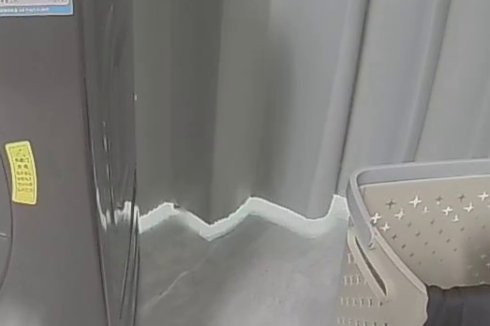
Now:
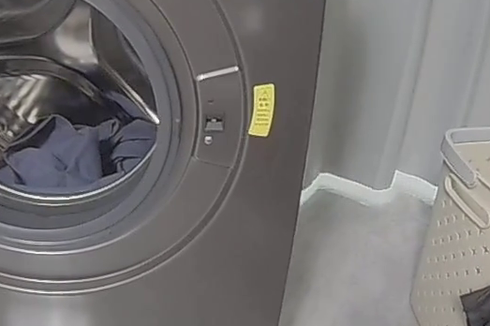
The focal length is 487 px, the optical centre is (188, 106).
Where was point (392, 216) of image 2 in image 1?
[324, 251]
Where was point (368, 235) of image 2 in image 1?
[293, 274]
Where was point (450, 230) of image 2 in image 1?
[355, 291]
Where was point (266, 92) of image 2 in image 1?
[21, 150]
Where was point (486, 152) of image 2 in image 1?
[406, 193]
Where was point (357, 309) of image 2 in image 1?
out of view
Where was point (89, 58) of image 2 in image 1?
out of view
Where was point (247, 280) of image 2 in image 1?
out of view
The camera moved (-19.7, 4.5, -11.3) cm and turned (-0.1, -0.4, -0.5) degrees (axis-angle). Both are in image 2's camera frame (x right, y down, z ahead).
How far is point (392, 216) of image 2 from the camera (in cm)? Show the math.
In image 1: (324, 251)
Lens distortion: too large to triangulate
Estimated depth ≈ 111.7 cm
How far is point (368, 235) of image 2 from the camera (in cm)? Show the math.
In image 1: (293, 274)
Lens distortion: too large to triangulate
Estimated depth ≈ 105.4 cm
